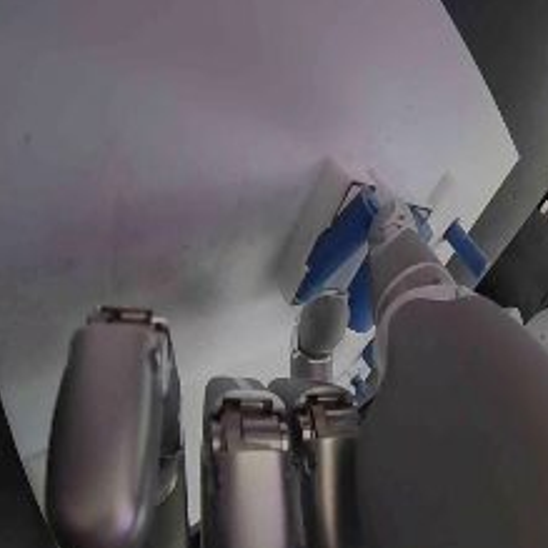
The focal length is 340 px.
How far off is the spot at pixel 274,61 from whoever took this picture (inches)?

3.6 in

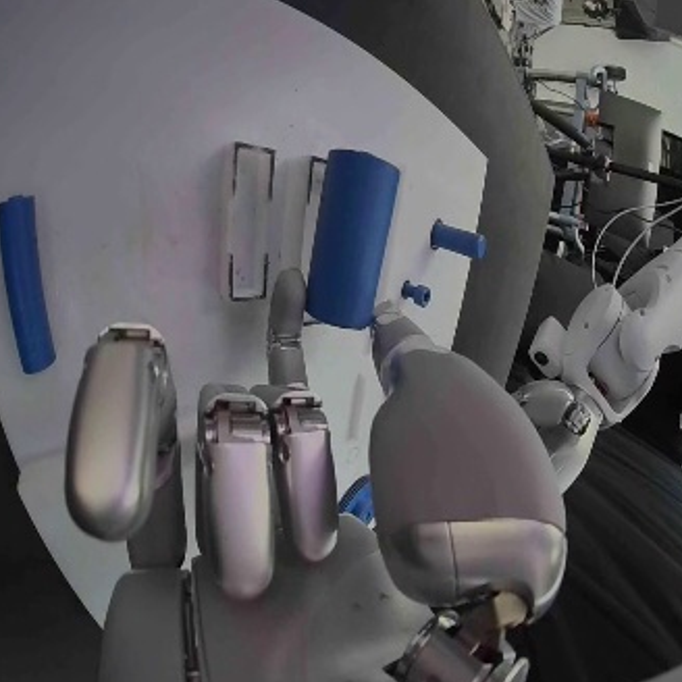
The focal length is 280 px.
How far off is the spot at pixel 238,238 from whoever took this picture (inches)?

4.6 in

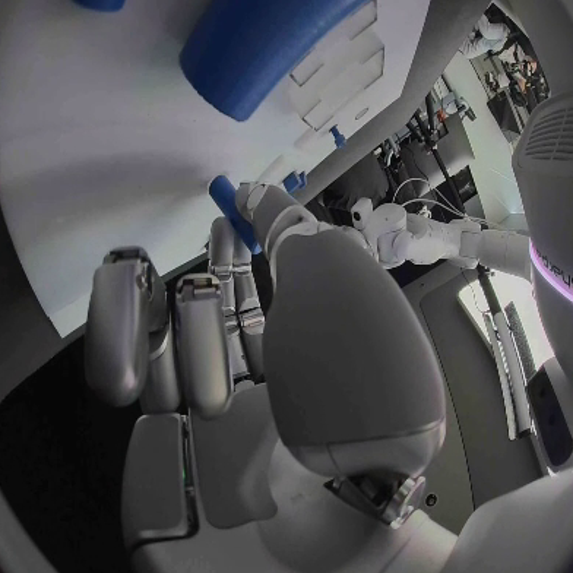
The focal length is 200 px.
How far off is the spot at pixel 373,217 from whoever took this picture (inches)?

14.7 in

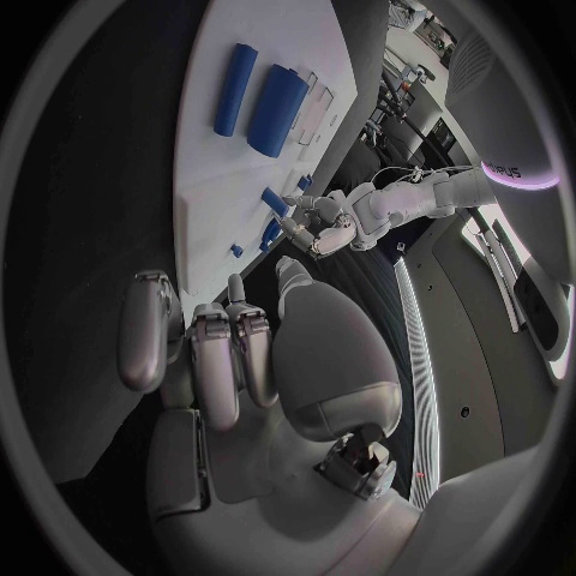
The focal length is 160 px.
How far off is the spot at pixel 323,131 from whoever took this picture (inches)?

9.3 in

